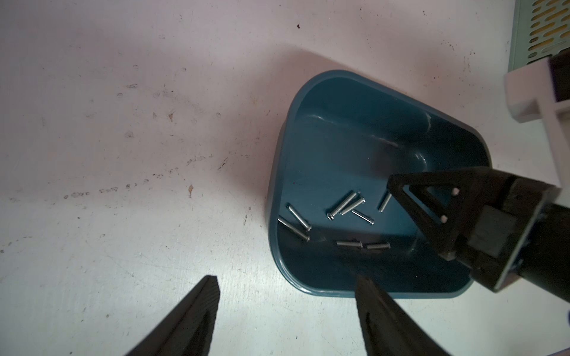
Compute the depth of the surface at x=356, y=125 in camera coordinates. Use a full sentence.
The range from the camera to the surface at x=356, y=125 is 23.1 cm.
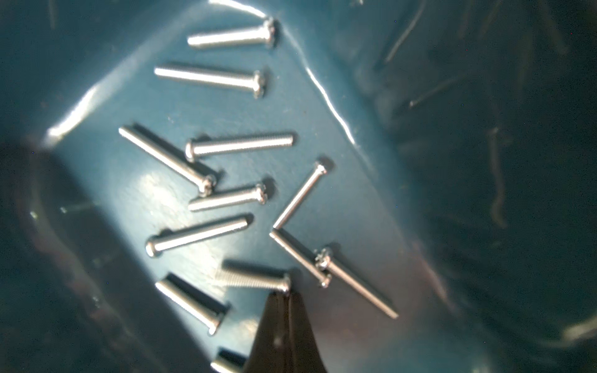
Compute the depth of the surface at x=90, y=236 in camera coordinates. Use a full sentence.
The range from the camera to the surface at x=90, y=236 is 9.3 cm.
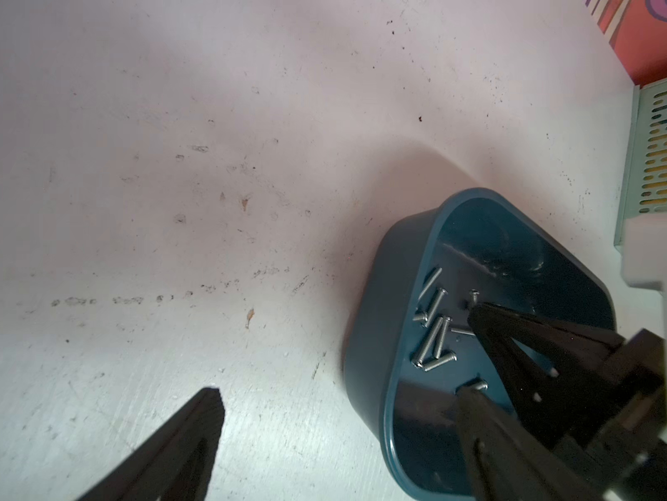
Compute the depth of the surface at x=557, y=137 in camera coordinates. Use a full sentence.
The range from the camera to the surface at x=557, y=137 is 32.8 cm.
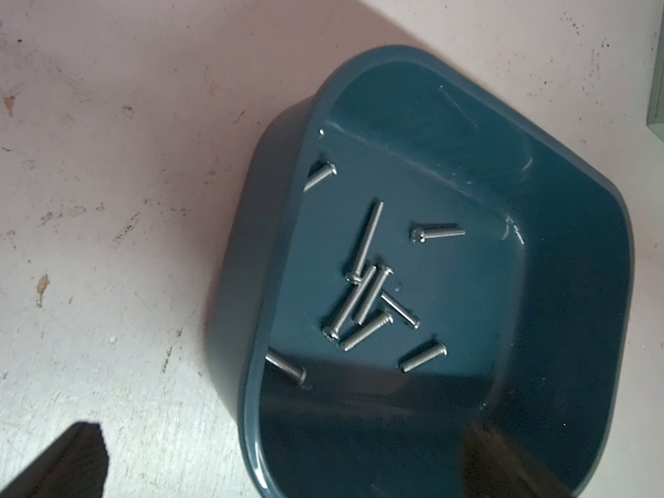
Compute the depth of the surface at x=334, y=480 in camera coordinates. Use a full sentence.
The range from the camera to the surface at x=334, y=480 is 18.4 cm.
